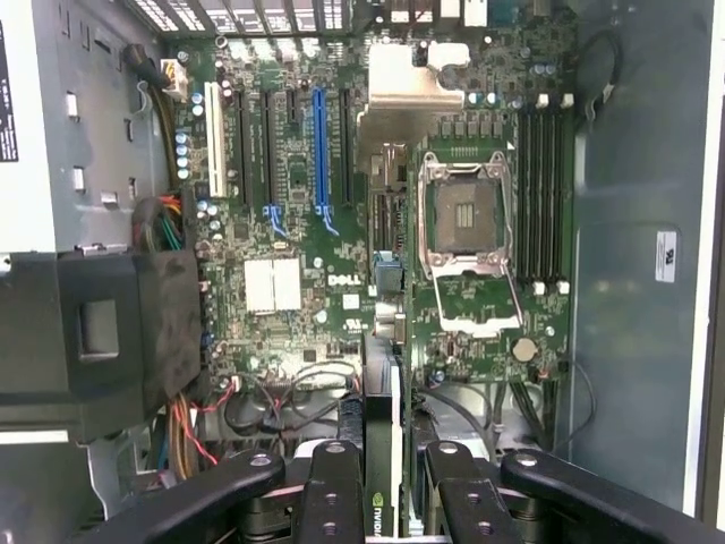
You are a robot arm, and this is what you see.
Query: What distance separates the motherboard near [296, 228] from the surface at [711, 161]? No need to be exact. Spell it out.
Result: Two hundred sixty-nine millimetres
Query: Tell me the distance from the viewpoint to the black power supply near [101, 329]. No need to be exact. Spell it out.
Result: Two hundred thirty-six millimetres
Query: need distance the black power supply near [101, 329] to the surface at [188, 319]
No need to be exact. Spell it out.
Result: Eighty-four millimetres
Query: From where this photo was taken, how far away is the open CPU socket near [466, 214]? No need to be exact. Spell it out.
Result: Three hundred sixty-four millimetres
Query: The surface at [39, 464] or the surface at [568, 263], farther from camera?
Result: The surface at [568, 263]
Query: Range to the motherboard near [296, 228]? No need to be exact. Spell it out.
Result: Three hundred sixty-two millimetres
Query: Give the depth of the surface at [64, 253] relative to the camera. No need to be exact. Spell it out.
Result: Two hundred twenty-one millimetres
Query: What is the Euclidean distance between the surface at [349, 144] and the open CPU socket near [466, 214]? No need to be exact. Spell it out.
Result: One hundred ten millimetres
